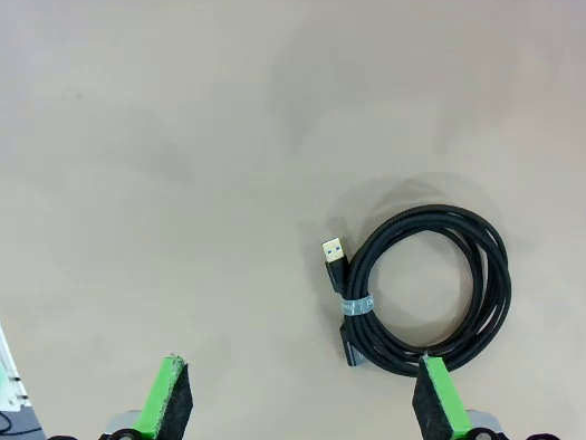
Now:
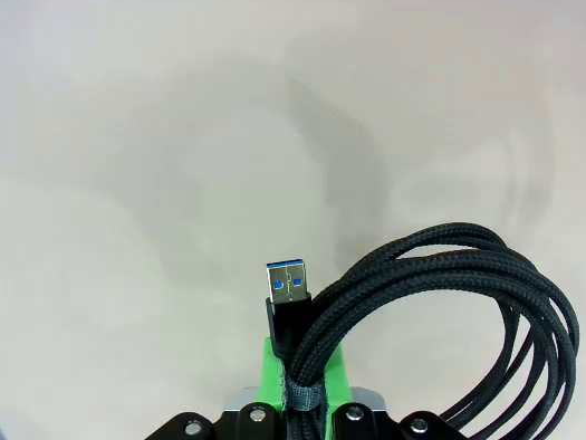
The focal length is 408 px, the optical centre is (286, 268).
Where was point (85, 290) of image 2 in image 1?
[158, 317]
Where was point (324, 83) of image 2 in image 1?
[358, 140]
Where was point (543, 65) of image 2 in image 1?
[527, 112]
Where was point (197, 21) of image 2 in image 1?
[257, 92]
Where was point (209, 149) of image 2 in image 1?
[270, 195]
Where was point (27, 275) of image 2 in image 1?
[102, 305]
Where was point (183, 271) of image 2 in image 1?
[248, 297]
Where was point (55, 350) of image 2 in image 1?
[124, 373]
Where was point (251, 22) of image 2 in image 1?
[300, 94]
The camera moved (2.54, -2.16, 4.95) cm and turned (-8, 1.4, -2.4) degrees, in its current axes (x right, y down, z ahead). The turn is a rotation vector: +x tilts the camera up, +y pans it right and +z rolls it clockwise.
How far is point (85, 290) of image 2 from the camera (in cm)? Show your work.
In image 1: (158, 317)
Lens distortion: too large to triangulate
Depth ≈ 23.3 cm
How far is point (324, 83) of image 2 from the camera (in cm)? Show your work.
In image 1: (358, 140)
Lens distortion: too large to triangulate
Depth ≈ 18.6 cm
